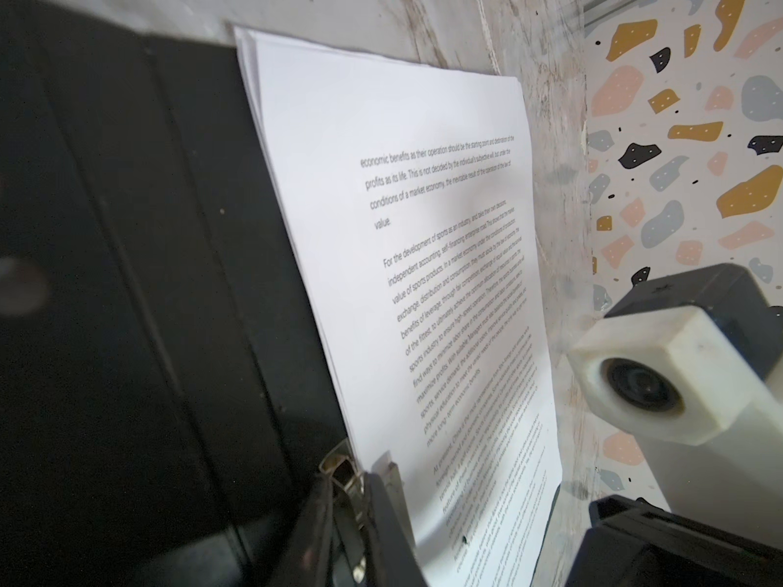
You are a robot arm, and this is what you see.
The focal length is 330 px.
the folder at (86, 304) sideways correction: 4.5 cm to the left
